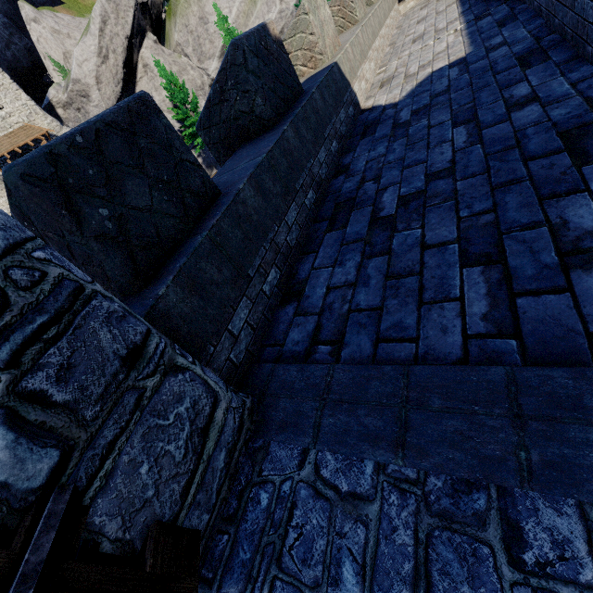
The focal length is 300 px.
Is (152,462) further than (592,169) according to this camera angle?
No

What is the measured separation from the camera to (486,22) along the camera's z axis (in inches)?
235

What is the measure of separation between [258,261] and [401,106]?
14.3 ft

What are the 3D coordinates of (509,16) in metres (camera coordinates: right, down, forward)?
(4.05, -5.33, 5.64)

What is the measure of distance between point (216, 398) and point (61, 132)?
127ft

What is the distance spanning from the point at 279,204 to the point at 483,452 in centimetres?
278

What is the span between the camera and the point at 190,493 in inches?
64.9

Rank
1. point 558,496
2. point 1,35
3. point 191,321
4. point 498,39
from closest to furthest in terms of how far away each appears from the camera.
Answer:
point 558,496 < point 191,321 < point 498,39 < point 1,35

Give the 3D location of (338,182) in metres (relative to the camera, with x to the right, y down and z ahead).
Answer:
(0.62, -1.69, 4.37)

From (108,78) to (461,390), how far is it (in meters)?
47.7

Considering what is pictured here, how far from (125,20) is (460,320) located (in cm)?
4945

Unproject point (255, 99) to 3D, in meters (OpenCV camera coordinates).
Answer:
(-0.53, -2.51, 3.79)

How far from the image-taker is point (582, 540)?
109cm

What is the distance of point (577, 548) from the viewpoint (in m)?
1.09

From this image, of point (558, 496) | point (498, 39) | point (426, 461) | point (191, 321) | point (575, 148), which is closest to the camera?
point (558, 496)

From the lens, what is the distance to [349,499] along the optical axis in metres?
1.55

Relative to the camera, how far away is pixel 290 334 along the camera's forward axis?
2.65 meters

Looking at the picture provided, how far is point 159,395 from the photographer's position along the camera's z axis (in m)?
1.57

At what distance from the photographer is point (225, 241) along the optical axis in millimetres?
2533

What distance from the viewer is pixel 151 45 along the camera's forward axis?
121 feet

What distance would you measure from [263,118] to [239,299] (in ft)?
8.98

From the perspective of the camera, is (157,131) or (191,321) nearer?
(191,321)

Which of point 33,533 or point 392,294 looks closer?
point 33,533
